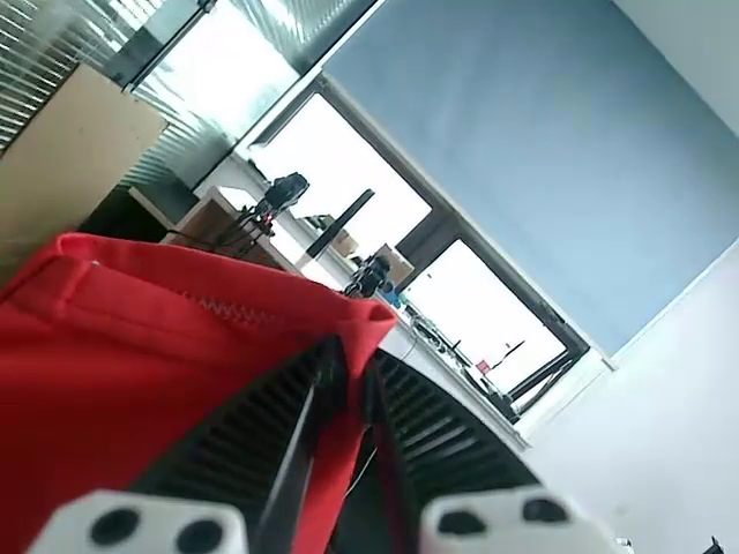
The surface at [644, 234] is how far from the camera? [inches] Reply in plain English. From the viewpoint of this photo, the surface at [644, 234] is 92 inches away.
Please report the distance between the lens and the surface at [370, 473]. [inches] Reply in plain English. The estimated depth of the surface at [370, 473] from the camera is 78 inches.
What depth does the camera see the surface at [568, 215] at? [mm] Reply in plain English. The z-distance from the camera to the surface at [568, 215] is 2336 millimetres.
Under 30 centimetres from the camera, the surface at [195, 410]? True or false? true
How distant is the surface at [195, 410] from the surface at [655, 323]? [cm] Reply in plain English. The distance separating the surface at [655, 323] and the surface at [195, 410] is roughly 265 centimetres.
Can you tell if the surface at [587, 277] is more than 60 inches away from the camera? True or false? true
